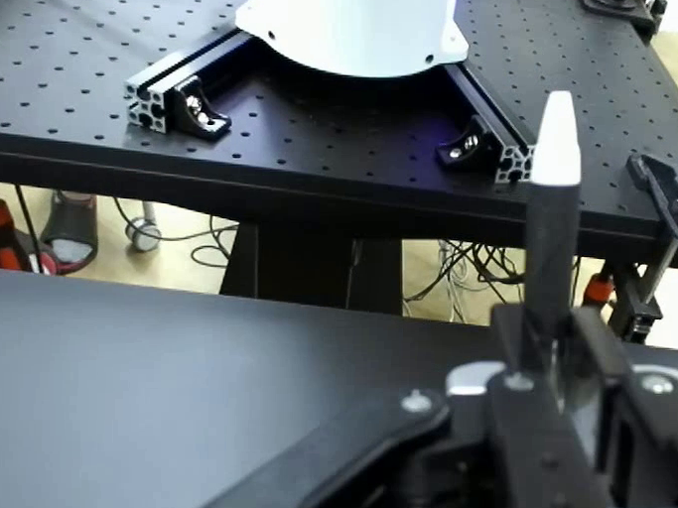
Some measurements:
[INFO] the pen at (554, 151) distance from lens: 156 mm
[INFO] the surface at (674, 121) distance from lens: 618 mm
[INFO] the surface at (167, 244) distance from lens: 1729 mm
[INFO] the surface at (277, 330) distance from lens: 467 mm
